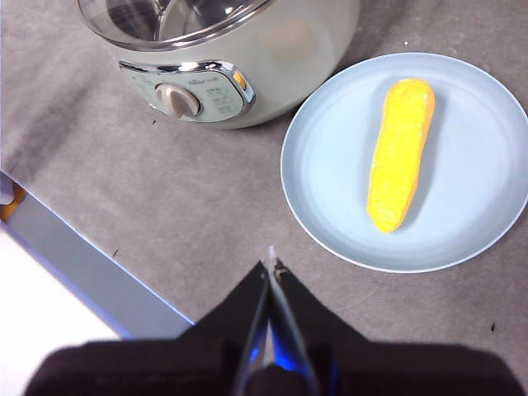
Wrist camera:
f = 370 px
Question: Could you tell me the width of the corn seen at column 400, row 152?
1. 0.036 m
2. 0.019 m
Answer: 1

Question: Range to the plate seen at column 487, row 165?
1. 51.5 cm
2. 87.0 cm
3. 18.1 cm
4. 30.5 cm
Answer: 4

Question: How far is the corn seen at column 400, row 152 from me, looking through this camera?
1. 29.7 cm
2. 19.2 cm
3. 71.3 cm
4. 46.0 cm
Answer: 1

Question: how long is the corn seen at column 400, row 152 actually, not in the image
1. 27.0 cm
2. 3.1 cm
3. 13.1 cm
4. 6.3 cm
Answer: 3

